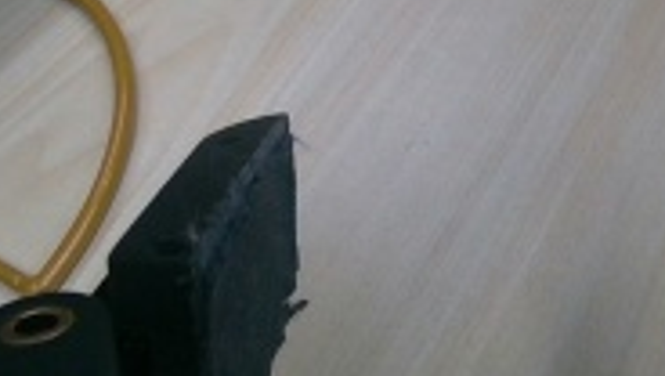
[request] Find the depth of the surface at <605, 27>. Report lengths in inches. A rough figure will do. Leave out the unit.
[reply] 8
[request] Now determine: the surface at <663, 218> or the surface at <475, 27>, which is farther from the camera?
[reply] surface at <475, 27>
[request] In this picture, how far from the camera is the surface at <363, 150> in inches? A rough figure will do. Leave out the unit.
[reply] 8
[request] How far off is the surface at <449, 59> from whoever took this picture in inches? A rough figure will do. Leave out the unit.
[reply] 8
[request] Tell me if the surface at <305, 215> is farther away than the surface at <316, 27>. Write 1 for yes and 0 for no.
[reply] 0
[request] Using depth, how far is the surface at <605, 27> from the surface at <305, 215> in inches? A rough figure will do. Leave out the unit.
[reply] 4
